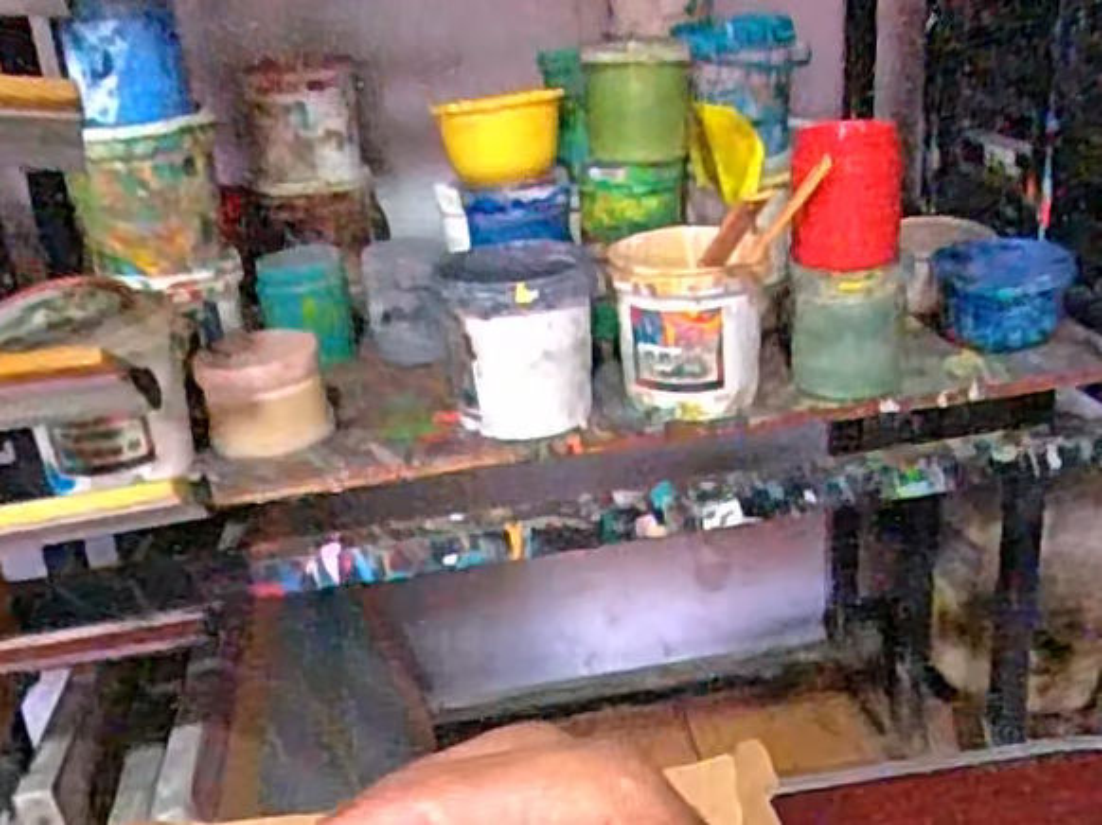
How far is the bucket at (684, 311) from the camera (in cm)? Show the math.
Endpoints: (684, 225), (684, 420)
Physical size ≈ 15.5 cm
Size in pixels = 420 − 225 = 195 px
Focal length ≈ 1160 px
Depth = focal length × physical size ÷ size in pixels = 1160 × 15.5 ÷ 195 = 92.2 cm
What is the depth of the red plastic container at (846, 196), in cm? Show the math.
Endpoints: (847, 119), (847, 272)
Physical size ≈ 11.5 cm
Size in pixels = 272 − 119 = 153 px
Depth = focal length × physical size ÷ size in pixels = 1160 × 11.5 ÷ 153 = 87.2 cm
